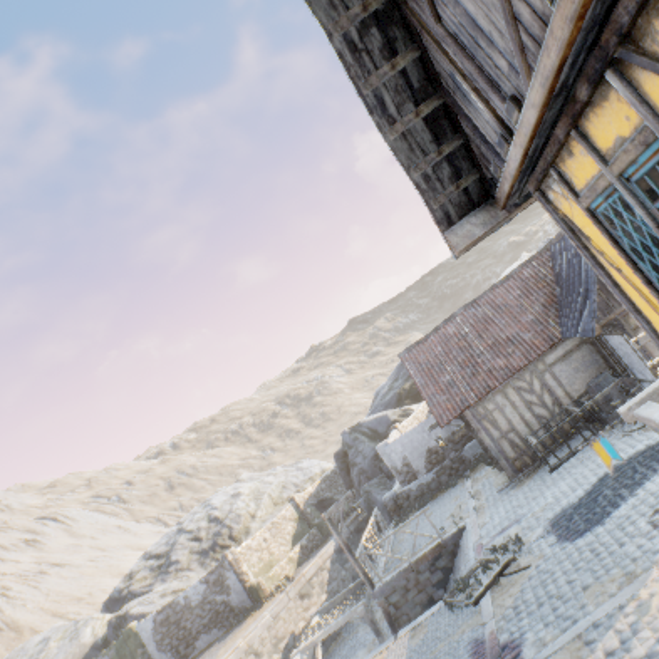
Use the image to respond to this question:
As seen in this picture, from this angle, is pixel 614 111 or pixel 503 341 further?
pixel 503 341

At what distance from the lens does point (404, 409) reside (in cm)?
3680

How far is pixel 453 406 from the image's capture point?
19390mm

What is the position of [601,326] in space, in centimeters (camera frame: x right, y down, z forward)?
(776, -11, 1442)

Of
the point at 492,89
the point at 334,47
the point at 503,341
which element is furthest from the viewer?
the point at 503,341

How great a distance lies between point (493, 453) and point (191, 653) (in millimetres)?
21650

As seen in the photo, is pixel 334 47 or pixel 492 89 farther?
pixel 334 47

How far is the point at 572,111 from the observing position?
10.1 feet

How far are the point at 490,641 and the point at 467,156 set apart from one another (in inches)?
391

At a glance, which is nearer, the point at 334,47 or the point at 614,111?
the point at 614,111

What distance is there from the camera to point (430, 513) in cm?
2295

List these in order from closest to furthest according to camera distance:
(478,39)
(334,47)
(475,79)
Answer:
(478,39), (475,79), (334,47)

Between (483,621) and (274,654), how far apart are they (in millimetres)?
18226

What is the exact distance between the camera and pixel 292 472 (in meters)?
47.8

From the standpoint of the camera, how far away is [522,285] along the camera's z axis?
2092 cm

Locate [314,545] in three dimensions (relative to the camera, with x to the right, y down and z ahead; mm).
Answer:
(-569, 12815, 34422)

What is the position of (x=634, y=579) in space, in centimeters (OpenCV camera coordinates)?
(537, 432, 925)

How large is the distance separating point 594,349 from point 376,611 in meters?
17.9

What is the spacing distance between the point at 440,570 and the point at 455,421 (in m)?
7.86

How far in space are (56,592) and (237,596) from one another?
42450mm

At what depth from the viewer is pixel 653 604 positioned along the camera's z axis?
27.5 feet

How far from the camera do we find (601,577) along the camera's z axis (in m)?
10.0

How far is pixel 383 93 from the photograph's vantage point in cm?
430
